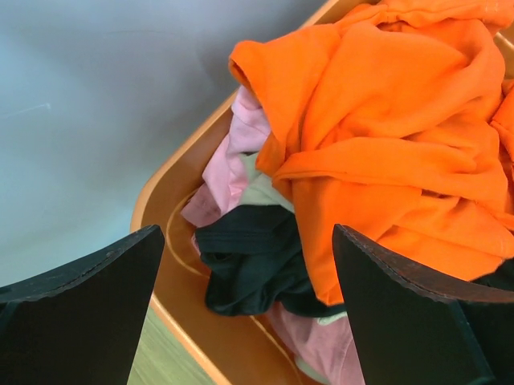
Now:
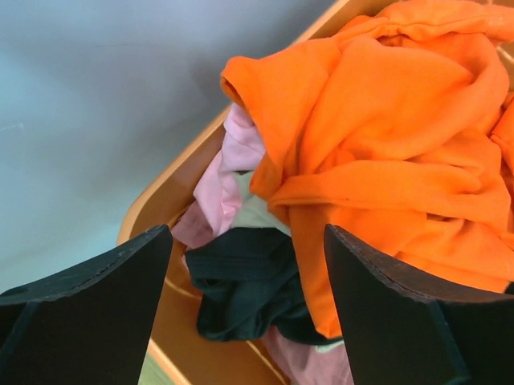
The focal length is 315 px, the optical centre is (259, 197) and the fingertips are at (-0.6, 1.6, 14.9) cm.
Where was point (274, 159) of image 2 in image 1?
[278, 136]
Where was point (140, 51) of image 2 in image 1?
[152, 38]
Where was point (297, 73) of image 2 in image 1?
[300, 56]
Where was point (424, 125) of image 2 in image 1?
[420, 106]
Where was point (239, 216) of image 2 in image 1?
[246, 195]
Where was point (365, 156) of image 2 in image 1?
[363, 134]
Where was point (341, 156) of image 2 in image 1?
[341, 134]
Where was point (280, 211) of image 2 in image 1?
[284, 185]
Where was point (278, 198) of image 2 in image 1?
[282, 173]
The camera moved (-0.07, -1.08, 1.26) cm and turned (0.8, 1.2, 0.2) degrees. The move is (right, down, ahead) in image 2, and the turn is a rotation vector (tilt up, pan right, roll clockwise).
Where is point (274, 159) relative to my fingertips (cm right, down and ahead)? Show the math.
Same point in image 1: (278, 136)
Lens distortion: small
With the camera's turn undone = (278, 136) rotated by (-0.8, -1.2, -0.2) degrees = (271, 141)
Disparity in y = 141 − 159 = -18 px
Pixels from centre = 141 − 197 = -56 px
Depth = (focal length × move down − pixels from centre × move ahead) / disparity = (315 × (-1.08) − (-56) × 1.26) / (-18) = (-340.2 − (-70.56)) / (-18) = -269.64 / (-18) = 15.0 cm
Right of the camera = (x − centre x) × depth / focal length = (274 − 259) × 15.0 / 315 = 0.7 cm
Down from the camera = (y − centre y) × depth / focal length = (159 − 197) × 15.0 / 315 = -1.8 cm
Offset = (right, down, depth) − fingertips = (0.7, -1.8, 15.0) − (-0.6, 1.6, 14.9) = (1.3, -3.4, 0.1) cm
Between the fingers? no
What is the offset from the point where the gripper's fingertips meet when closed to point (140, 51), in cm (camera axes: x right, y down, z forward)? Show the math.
Same point in image 1: (152, 38)
Lens distortion: small
With the camera's turn undone = (152, 38) rotated by (-0.8, -1.2, -0.2) degrees = (145, 43)
Disparity in y = 43 − 51 = -8 px, too small to triangulate
Estimated depth ≈ 16.8 cm
Right of the camera = (x − centre x) × depth / focal length = (140 − 259) × 16.8 / 315 = -6.3 cm
Down from the camera = (y − centre y) × depth / focal length = (51 − 197) × 16.8 / 315 = -7.8 cm
Offset = (right, down, depth) − fingertips = (-6.3, -7.8, 16.8) − (-0.6, 1.6, 14.9) = (-5.7, -9.4, 1.9) cm
Between the fingers? no
